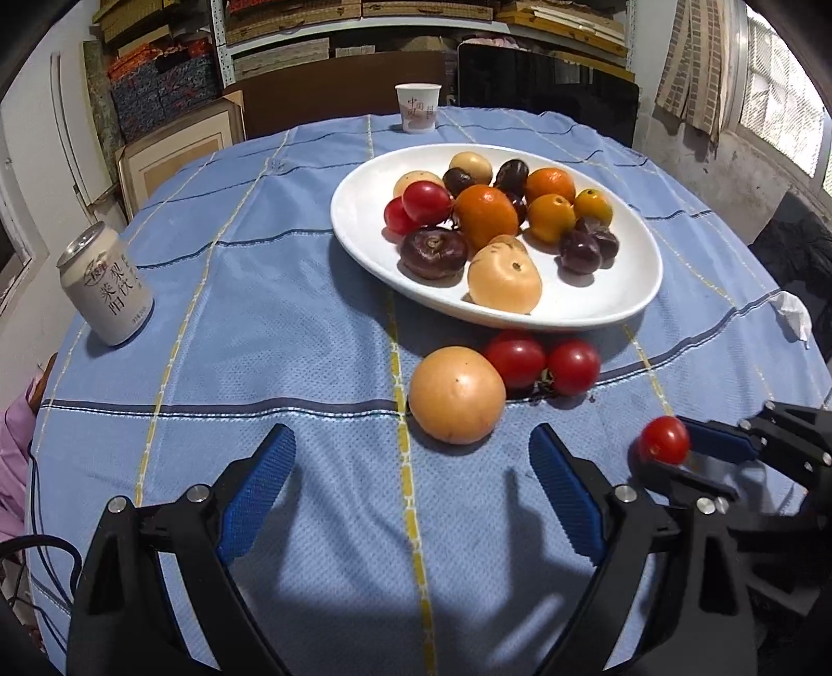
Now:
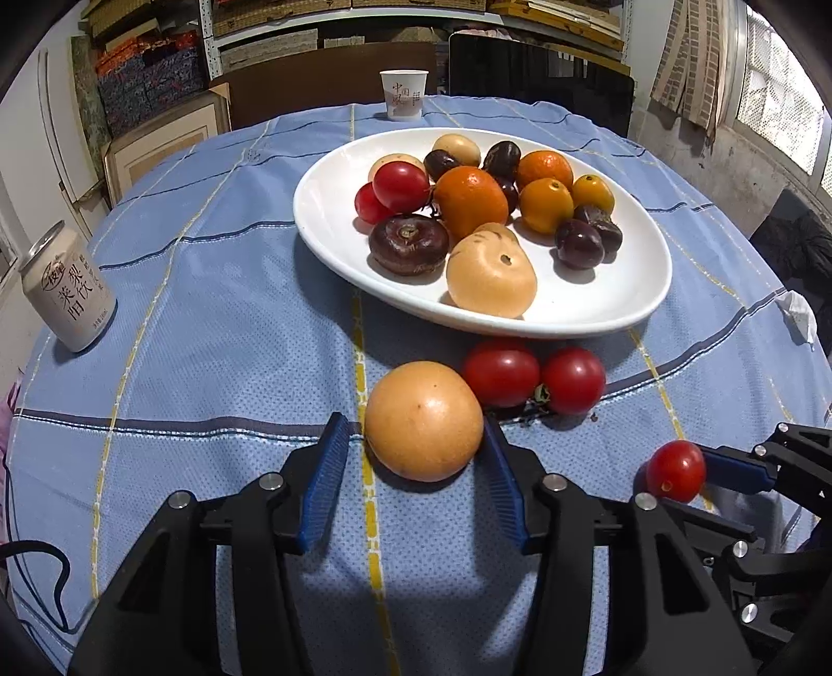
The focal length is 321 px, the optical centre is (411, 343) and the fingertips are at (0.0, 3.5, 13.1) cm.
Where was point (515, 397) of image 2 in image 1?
[525, 379]
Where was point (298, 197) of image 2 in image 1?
[334, 208]
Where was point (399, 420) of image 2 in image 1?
[440, 393]
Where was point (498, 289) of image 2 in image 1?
[511, 291]
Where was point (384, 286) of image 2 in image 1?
[415, 287]
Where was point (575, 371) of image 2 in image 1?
[575, 359]
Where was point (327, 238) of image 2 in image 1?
[362, 245]
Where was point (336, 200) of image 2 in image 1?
[366, 211]
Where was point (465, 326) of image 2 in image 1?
[483, 320]
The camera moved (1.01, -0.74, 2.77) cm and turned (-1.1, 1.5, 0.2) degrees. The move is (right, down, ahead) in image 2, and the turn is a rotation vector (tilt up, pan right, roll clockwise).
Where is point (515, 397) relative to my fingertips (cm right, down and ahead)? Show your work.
In image 1: (525, 379)
Lens distortion: small
Corrected for the turn = (525, 379) rotated by (1.1, -1.5, -0.2) degrees = (516, 372)
Parallax in y = 372 - 397 = -25 px
Pixels from centre = 372 - 343 = 29 px
Depth = (focal length · move down - pixels from centre · move ahead) / parallax = (321 · (-0.74) - 29 · 2.77) / (-25) = (-237.54 - 80.33) / (-25) = -317.87 / (-25) = 12.7 cm
Right of the camera ≈ 4.3 cm
Down from the camera ≈ 2.3 cm
From the fingertips = (right, down, depth) - fingertips = (4.3, 2.3, 12.7) - (0.0, 3.5, 13.1) = (4.3, -1.2, -0.4) cm
Between the fingers? maybe
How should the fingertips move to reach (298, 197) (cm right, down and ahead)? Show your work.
In image 1: (334, 208)
Lens distortion: too large to triangulate
Estimated depth ≈ 16.8 cm
Right of the camera ≈ -6.7 cm
Down from the camera ≈ -8.6 cm
From the fingertips = (right, down, depth) - fingertips = (-6.7, -8.6, 16.8) - (0.0, 3.5, 13.1) = (-6.7, -12.1, 3.7) cm
Between the fingers? no
